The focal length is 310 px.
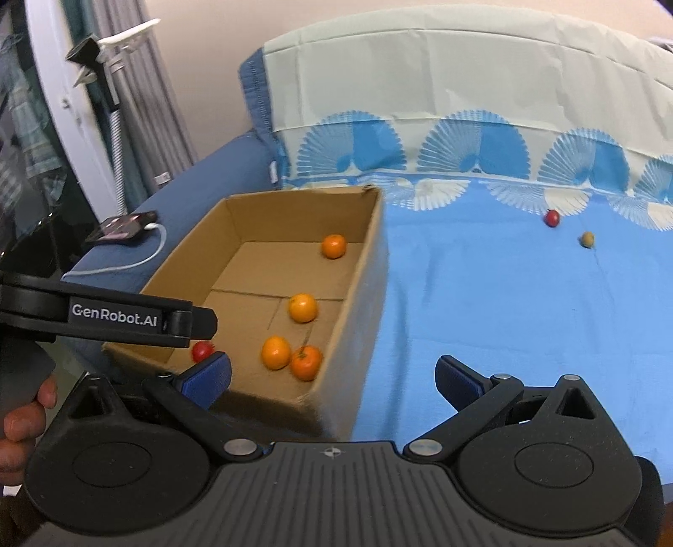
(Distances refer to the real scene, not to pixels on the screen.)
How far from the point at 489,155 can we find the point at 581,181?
0.810ft

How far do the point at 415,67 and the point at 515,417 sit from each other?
2.305 ft

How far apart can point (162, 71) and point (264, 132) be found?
58.7 cm

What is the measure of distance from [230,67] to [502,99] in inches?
31.67

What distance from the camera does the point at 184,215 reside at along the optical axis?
1.617 ft

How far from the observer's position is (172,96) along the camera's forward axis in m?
0.898

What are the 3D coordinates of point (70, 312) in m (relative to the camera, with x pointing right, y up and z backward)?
(-0.094, -0.011, -0.084)

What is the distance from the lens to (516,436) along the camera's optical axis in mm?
55

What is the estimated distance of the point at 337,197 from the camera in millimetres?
466

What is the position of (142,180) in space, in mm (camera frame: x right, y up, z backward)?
(-608, 323, -840)

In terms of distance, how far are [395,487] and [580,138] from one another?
0.796 meters

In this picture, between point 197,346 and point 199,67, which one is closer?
point 197,346

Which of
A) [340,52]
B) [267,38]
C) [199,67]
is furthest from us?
[199,67]

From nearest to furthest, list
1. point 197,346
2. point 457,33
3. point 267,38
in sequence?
point 197,346 → point 457,33 → point 267,38

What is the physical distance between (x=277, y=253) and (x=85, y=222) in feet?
4.167

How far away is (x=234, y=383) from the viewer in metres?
0.355

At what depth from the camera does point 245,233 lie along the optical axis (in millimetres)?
565

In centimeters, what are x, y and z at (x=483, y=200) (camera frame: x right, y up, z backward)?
(30.5, 16.5, -57.8)

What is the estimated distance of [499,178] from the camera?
0.618 meters

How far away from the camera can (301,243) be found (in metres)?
0.541

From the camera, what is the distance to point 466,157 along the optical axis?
0.624 m

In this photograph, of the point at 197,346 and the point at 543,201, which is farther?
the point at 543,201

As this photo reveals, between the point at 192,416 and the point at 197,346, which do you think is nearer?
the point at 192,416
